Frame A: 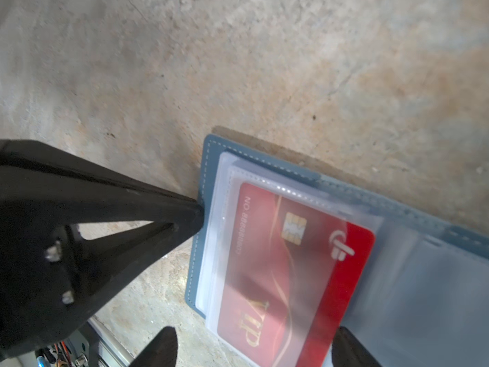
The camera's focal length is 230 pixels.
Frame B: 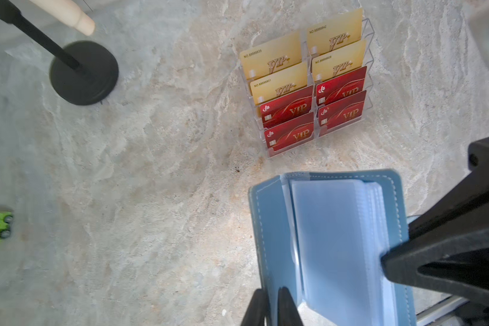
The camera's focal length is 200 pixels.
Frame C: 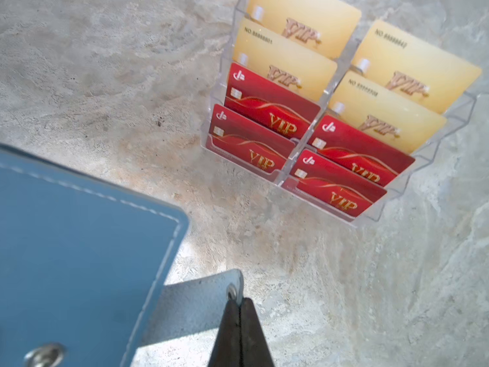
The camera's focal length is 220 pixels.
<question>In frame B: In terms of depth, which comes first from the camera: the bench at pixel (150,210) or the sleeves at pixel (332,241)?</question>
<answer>the sleeves</answer>
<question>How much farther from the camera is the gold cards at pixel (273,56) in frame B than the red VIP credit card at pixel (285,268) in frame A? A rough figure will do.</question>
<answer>17 centimetres</answer>
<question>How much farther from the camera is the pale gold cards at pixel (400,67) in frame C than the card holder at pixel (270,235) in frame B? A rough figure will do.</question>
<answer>7 centimetres</answer>
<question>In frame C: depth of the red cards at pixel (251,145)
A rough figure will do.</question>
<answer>around 23 centimetres</answer>
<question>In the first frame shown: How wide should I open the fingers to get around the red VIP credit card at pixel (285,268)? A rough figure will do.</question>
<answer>around 6 centimetres</answer>
